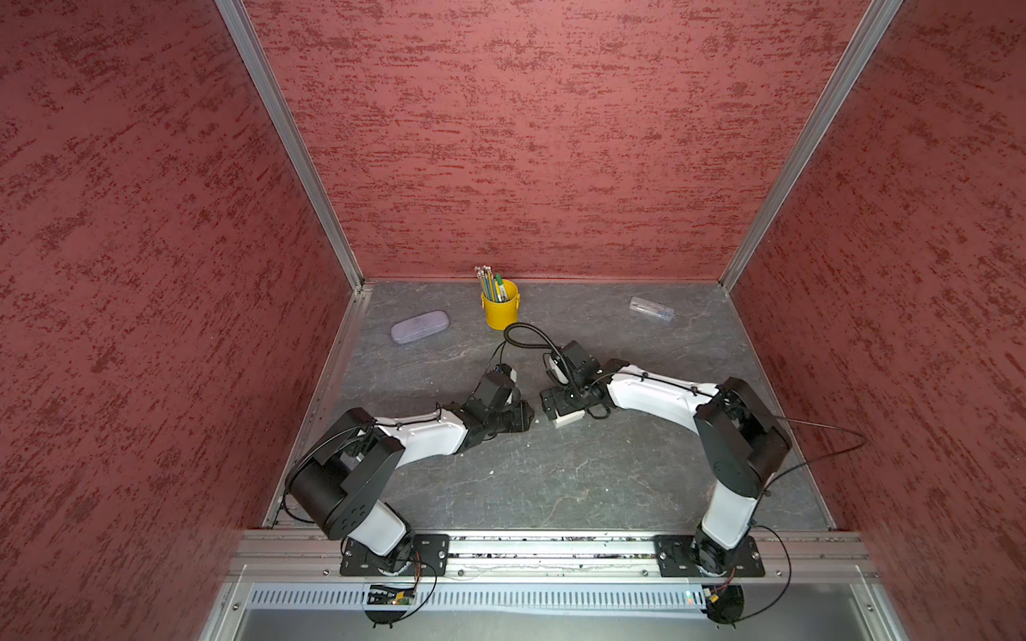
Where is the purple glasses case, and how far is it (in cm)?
(410, 328), 107.4 cm
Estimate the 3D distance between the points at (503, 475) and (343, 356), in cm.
57.5
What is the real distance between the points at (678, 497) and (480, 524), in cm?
42.2
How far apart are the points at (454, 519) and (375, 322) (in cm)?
59.6
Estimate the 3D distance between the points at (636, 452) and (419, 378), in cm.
56.7
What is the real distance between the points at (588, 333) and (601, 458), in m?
0.360
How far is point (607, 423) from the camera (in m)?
0.937
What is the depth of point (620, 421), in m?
0.941
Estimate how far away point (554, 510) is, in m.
0.812
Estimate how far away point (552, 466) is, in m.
0.873
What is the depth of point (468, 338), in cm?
109.6
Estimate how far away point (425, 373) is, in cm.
101.9
